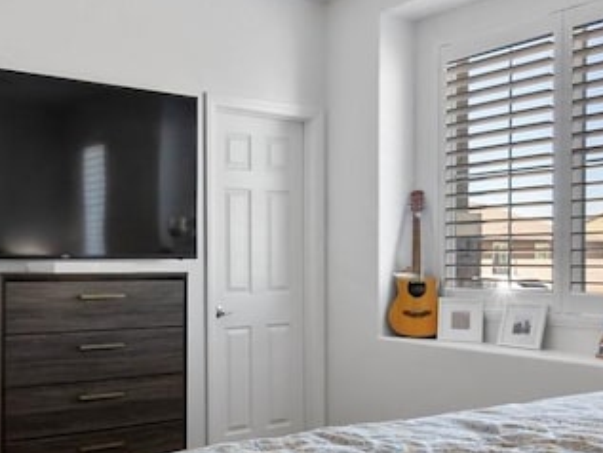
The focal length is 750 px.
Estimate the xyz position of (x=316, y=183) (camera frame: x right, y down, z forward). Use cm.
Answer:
(7, -24, 429)

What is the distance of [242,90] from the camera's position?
13.0ft

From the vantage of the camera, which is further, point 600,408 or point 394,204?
point 394,204

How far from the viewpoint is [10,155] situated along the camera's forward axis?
301 cm

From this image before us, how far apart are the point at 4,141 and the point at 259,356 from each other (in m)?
1.80

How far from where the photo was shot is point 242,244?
3996mm

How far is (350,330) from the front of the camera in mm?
4150

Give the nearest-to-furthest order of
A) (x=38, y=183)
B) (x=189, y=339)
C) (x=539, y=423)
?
(x=539, y=423) → (x=38, y=183) → (x=189, y=339)

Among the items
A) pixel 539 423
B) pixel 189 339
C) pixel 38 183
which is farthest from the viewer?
pixel 189 339

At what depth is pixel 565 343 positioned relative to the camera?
3593 millimetres

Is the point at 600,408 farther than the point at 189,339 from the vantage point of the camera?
No

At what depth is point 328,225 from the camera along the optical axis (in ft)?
14.1

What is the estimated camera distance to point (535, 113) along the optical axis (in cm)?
377

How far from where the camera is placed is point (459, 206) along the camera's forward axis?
4078mm

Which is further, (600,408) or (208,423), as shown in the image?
(208,423)

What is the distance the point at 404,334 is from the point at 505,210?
0.79 metres

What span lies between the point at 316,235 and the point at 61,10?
5.99 feet

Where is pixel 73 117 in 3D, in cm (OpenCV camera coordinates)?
(-101, -48, 322)

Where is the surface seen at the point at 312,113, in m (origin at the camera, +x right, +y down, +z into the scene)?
(0.05, -0.63, 4.28)

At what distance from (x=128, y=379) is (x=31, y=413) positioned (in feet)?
1.38

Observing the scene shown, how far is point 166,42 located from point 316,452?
108 inches

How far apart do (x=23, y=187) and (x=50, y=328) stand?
66 centimetres

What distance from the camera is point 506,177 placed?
12.7ft
